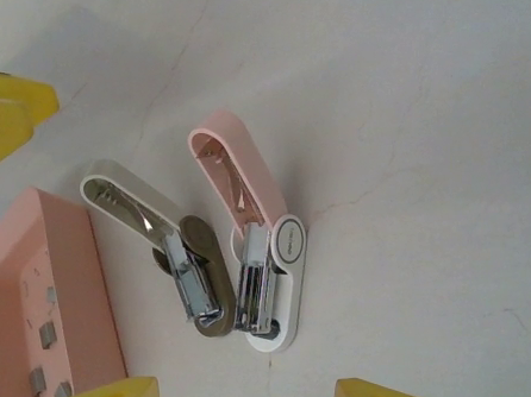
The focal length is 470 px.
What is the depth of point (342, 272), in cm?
21.3
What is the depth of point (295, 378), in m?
0.220
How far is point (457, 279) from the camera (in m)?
0.180
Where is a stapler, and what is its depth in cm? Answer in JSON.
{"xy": [273, 234], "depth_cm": 21.0}
